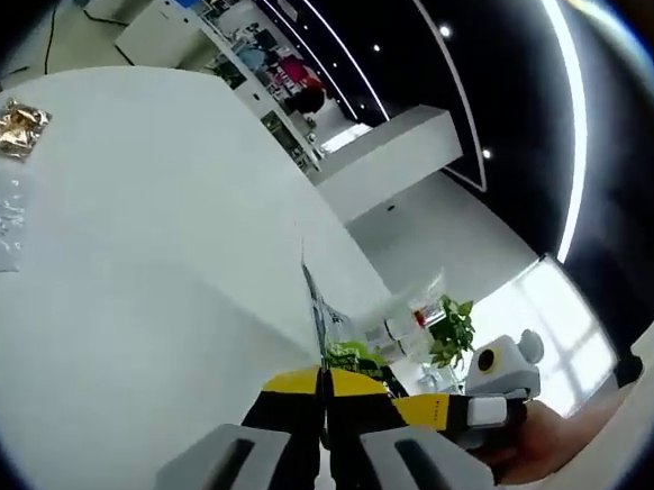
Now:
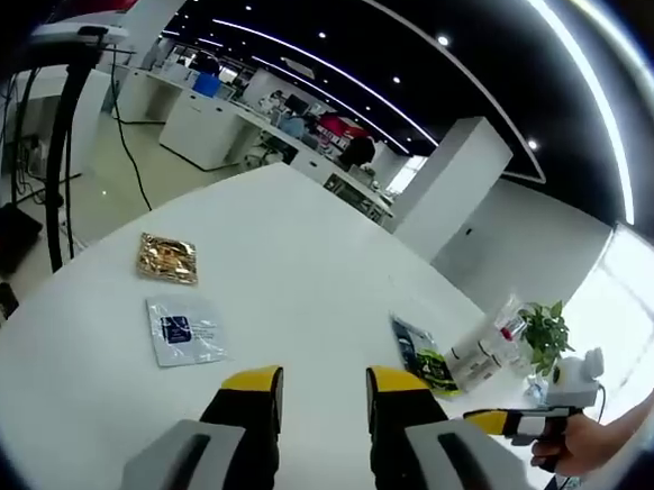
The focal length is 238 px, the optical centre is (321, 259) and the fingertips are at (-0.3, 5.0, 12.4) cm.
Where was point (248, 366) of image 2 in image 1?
[41, 289]
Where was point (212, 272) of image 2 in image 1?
[57, 150]
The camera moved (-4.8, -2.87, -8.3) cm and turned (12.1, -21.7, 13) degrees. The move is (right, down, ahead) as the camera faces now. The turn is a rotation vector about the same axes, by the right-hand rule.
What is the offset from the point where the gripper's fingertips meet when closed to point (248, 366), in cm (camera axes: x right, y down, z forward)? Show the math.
Same point in image 1: (41, 289)
Lens distortion: too large to triangulate
Estimated depth ≈ 17.1 cm
Right of the camera ≈ -5.9 cm
Down from the camera ≈ 8.6 cm
From the fingertips = (right, down, depth) - fingertips = (-5.9, 8.6, 17.1) - (-0.3, 5.0, 12.4) = (-5.6, 3.6, 4.7) cm
Would closing now pinch that exact spot? no
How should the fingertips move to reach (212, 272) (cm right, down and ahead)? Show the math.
Same point in image 1: (57, 150)
Lens distortion: too large to triangulate
Estimated depth ≈ 22.9 cm
Right of the camera ≈ -11.3 cm
Down from the camera ≈ 1.4 cm
From the fingertips = (right, down, depth) - fingertips = (-11.3, 1.4, 22.9) - (-0.3, 5.0, 12.4) = (-11.0, -3.6, 10.5) cm
Would closing now pinch that exact spot? no
